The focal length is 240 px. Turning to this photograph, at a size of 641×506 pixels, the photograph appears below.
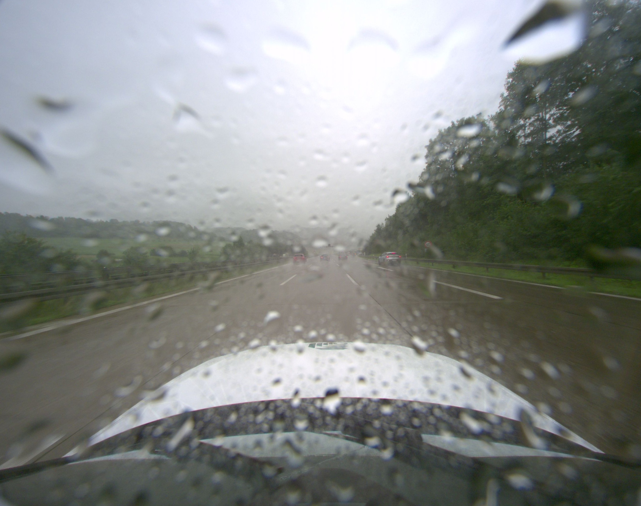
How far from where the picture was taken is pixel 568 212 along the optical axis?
12154 millimetres

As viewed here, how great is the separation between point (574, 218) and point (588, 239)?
126 cm

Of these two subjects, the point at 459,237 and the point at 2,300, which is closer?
the point at 2,300

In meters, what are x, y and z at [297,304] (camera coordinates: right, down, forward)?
(-0.83, 1.59, 7.29)

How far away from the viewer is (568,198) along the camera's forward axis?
13.0 m

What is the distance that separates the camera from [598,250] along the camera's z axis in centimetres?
1347

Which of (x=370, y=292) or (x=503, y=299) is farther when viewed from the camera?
(x=370, y=292)

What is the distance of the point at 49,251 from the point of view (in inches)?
1079

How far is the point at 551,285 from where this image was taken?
1041cm

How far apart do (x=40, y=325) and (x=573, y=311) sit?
13016mm

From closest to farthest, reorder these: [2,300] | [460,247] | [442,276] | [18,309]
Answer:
1. [2,300]
2. [18,309]
3. [442,276]
4. [460,247]

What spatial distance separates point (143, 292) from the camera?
9345 millimetres

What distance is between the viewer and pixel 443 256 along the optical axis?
3119 cm

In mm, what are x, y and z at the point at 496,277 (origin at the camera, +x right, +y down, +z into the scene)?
(9851, 1445, 13733)

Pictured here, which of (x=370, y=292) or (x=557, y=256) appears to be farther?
(x=557, y=256)

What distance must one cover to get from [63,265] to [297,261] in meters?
28.0

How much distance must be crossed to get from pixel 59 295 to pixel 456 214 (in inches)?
1525

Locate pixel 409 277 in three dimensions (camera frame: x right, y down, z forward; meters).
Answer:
(8.99, 2.75, 25.62)

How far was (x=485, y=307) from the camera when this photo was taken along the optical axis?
6.38 metres

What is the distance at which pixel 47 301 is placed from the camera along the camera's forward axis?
21.2 ft

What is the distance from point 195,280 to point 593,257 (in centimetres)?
2182

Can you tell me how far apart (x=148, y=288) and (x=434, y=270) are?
22.7 metres

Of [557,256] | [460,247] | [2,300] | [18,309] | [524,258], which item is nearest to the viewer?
[2,300]
